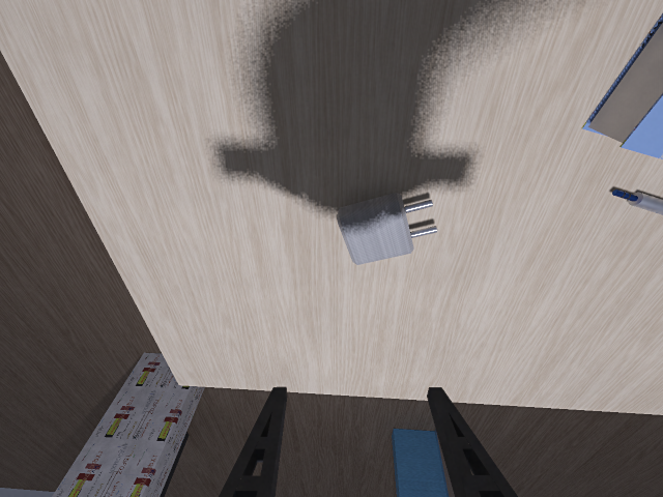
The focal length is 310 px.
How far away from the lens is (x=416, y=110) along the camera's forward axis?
16.2 cm

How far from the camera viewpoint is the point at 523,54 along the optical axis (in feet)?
0.48

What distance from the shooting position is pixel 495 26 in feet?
0.46

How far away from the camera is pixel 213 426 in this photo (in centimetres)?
238.1

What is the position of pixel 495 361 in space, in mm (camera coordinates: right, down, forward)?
(149, 103, 282)

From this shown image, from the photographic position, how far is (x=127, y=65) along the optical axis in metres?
0.16

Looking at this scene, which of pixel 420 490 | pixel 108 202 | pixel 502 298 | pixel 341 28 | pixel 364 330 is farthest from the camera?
pixel 420 490

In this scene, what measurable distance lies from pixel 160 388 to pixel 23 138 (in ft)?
4.23

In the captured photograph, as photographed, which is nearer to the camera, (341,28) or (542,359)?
(341,28)

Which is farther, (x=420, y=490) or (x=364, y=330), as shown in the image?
(x=420, y=490)

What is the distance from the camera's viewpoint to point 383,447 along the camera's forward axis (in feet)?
7.91

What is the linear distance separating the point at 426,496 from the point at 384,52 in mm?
2432

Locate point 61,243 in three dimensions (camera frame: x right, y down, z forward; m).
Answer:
(-1.209, -0.021, 1.397)

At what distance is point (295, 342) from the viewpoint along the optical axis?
0.932ft

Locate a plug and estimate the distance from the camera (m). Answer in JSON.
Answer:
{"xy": [379, 228], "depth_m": 0.187}

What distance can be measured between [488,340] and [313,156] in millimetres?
212

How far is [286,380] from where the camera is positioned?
323 mm

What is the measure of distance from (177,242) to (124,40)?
0.399 feet
